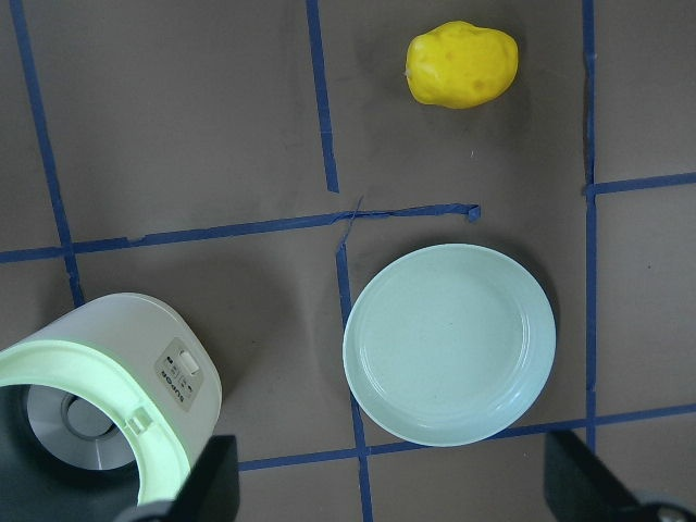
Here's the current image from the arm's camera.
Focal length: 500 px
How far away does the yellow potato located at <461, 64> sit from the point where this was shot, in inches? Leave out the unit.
15.2

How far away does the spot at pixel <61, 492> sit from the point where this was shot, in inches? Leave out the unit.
16.3

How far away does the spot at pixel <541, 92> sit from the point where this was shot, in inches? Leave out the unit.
17.6

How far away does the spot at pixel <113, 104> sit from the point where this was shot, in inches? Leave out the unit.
17.0

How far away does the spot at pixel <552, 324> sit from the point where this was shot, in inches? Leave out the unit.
18.5

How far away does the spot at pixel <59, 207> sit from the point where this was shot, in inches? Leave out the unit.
17.6

